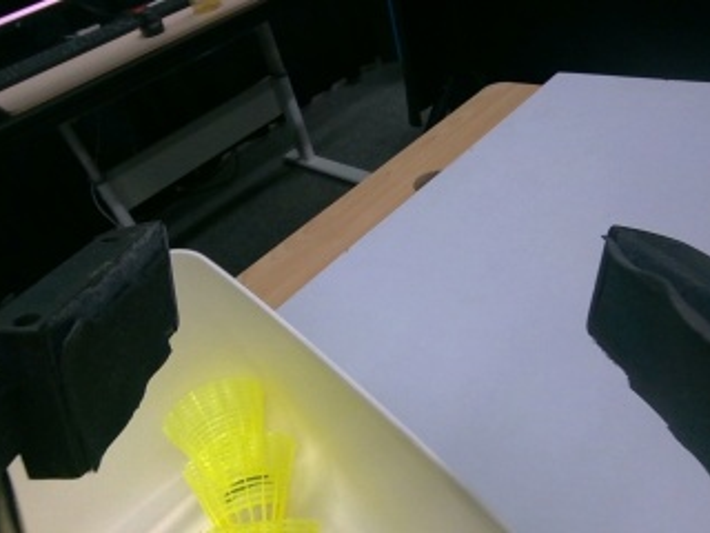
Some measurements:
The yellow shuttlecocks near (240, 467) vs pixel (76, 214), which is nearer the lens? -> yellow shuttlecocks near (240, 467)
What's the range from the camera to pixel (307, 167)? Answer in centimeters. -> 200.6
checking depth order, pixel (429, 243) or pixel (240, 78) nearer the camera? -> pixel (429, 243)
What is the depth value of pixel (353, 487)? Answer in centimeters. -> 27.0
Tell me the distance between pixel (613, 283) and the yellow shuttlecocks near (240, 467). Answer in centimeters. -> 23.8
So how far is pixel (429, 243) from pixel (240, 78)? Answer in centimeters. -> 157.6
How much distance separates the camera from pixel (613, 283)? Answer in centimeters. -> 8.8
